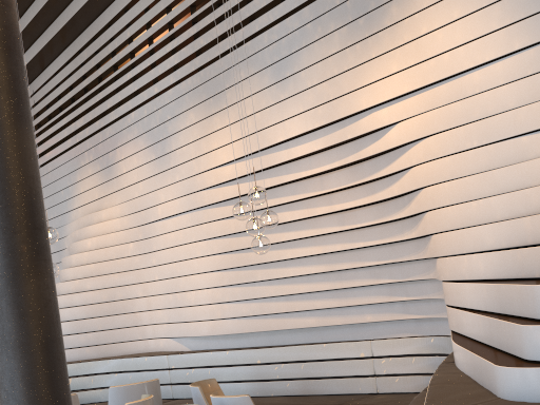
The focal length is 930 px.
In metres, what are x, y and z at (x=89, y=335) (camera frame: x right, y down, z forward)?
(-2.36, 1.74, 11.94)

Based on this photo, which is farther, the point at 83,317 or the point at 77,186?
the point at 77,186

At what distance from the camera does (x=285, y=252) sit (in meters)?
9.40

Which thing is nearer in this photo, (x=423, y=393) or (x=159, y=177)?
(x=423, y=393)

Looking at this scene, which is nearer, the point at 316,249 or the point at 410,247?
the point at 410,247

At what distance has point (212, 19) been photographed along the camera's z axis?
9.69 metres

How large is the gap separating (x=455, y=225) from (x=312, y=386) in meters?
3.32

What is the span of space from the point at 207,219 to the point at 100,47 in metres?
3.74

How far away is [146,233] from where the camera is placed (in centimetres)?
1160

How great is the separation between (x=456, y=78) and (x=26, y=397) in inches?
152

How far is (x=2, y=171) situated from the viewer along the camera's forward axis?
460cm

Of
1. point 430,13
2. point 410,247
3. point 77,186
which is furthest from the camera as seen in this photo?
point 77,186

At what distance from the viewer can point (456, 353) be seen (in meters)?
5.94

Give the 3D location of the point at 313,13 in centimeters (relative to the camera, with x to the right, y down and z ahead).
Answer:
(36, -160, 816)

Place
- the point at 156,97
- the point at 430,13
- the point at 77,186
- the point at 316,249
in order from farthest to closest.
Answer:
the point at 77,186
the point at 156,97
the point at 316,249
the point at 430,13

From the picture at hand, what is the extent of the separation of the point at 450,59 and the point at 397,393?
3521 millimetres

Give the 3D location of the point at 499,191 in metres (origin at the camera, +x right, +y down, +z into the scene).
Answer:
(1.52, -0.07, 6.36)

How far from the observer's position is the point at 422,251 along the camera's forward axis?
781cm

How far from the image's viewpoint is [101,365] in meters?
11.5

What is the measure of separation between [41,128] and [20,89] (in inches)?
411

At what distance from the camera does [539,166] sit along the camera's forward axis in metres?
6.00

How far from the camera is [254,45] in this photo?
9.03 meters

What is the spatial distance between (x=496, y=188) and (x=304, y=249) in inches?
122
